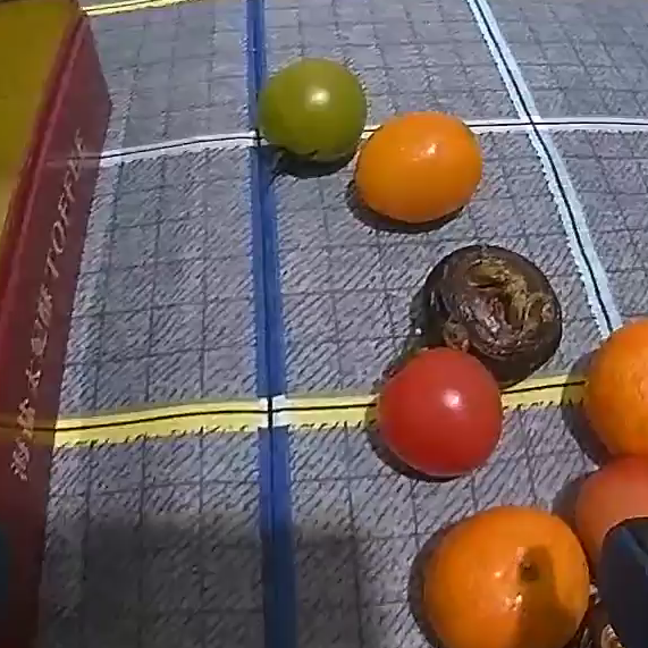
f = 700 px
Is the small orange at column 421, row 160 narrow enough to be grasped by fingers that can open only to 9 cm? (yes/no) yes
width of the green tomato at column 313, row 109 more than 8 cm? (yes/no) no
Using the green tomato at column 313, row 109 as the anchor, say whether the small orange at column 421, row 160 is right or left of it in the image. right
right or left: where does the green tomato at column 313, row 109 have to go to get to the red tomato at column 440, row 406? right
For reaching the red tomato at column 440, row 406, does the green tomato at column 313, row 109 go up or down in the picture? down
Quick one: the red tomato at column 440, row 406 narrower than 2 cm? (yes/no) no
To get the small orange at column 421, row 160 to the red tomato at column 440, row 406, which way does it have to go in the frame: down or up? down
